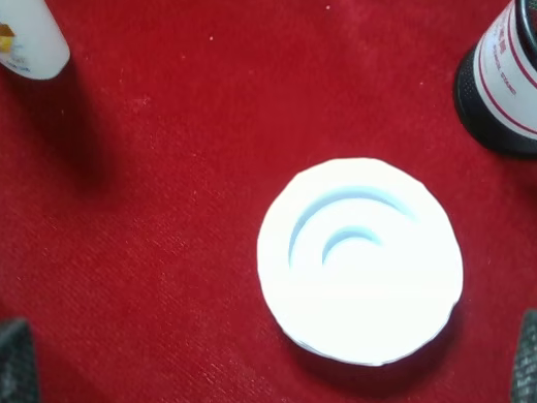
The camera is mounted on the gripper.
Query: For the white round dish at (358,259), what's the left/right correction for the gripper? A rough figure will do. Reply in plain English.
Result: 52 millimetres right, more or less.
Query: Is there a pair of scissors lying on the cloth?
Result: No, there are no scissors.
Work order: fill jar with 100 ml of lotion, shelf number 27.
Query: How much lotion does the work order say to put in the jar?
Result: The work order calls for 100 ml of lotion.
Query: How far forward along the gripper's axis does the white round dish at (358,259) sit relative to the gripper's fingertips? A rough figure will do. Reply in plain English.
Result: Something like 196 millimetres.
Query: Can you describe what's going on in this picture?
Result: A round white object with curved ridges rests on a red, fabric-like surface. Part of a white cylindrical item shows at the top left, and part of a dark container with a white label shows at the top right. Dark gripper tips are just visible at the lower left and right edges.
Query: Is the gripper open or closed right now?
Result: It looks open.
